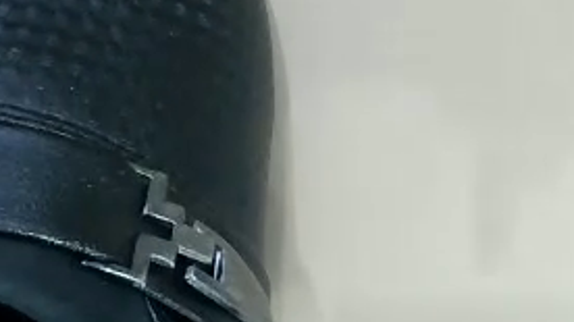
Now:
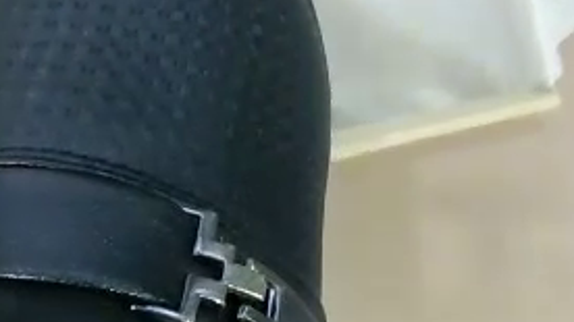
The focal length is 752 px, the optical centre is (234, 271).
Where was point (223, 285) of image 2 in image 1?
moved
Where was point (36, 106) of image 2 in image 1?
moved
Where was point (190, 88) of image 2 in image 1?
moved
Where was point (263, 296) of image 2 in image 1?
moved
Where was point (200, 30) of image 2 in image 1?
moved
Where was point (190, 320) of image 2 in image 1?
moved
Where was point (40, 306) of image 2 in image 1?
on the gripper
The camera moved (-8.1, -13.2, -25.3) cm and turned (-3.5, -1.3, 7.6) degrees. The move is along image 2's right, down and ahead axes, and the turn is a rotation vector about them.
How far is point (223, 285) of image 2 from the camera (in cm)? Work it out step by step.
In image 1: it moved, so can't triangulate
Estimated depth ~ 11.8 cm
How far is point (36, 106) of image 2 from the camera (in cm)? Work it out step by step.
In image 1: it moved, so can't triangulate
Estimated depth ~ 12.0 cm
